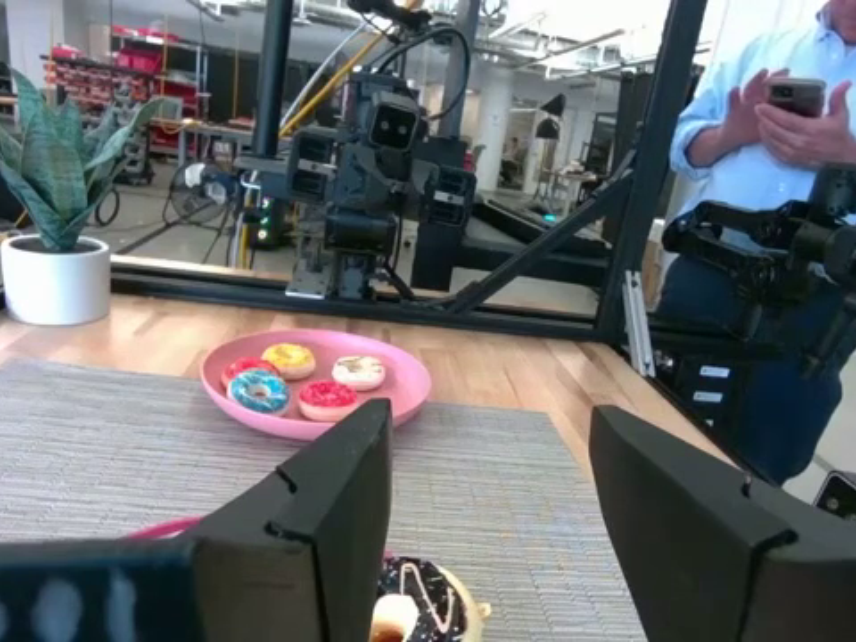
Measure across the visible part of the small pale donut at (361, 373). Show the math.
Actual size ≈ 4.8 cm
Edges: (332, 374), (384, 374)
Apparent size = 384 − 332 = 52 px
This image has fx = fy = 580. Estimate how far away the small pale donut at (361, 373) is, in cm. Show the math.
Distance from the camera = focal length × actual size / apparent size = 580 × 4.8 / 52 = 53.5 cm
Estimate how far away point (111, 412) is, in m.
0.463
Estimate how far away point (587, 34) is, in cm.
364.0
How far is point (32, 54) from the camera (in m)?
3.688
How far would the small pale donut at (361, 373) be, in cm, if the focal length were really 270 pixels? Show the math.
Distance from the camera = focal length × actual size / apparent size = 270 × 4.8 / 52 = 24.9 cm
